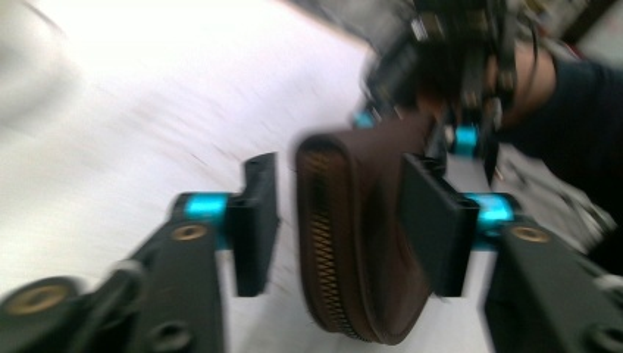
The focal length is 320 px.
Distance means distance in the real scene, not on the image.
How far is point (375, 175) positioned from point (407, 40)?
5.61 inches

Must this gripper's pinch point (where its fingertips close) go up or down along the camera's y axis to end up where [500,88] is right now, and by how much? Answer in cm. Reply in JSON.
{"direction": "up", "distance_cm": 5.6}

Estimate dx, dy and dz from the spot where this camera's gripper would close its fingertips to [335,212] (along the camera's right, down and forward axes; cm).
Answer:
(-0.3, 0.3, -2.0)

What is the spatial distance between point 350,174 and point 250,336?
3.22 inches

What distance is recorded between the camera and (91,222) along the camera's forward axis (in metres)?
0.136

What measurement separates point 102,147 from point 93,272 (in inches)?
2.96

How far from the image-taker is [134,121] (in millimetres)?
192

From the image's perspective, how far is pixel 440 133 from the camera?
0.568 ft

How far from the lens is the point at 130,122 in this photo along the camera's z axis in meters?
0.190

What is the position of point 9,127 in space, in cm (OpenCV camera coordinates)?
(-14.1, -2.3, 14.8)

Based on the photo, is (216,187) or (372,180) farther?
(216,187)

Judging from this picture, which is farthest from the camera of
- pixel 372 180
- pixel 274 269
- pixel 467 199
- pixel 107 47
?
pixel 107 47

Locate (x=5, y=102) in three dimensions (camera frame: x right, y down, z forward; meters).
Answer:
(-0.143, -0.035, 0.148)

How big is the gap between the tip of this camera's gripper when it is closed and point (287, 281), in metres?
0.061

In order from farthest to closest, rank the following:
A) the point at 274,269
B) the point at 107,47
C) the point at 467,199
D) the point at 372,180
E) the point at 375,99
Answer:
the point at 107,47 → the point at 375,99 → the point at 274,269 → the point at 372,180 → the point at 467,199

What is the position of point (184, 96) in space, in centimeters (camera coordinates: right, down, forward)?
(-9.3, -5.9, 23.2)

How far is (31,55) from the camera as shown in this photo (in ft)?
0.586

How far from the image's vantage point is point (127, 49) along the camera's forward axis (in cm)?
24.9

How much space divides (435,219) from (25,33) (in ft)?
0.824

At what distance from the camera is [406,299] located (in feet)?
0.433

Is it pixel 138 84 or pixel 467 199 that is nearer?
pixel 467 199

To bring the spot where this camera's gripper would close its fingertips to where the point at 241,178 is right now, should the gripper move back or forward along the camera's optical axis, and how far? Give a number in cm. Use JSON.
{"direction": "forward", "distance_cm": 7.9}

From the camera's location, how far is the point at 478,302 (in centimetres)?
19.1

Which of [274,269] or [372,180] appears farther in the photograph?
[274,269]

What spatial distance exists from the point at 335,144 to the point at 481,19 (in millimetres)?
150

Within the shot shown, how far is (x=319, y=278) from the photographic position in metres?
0.101
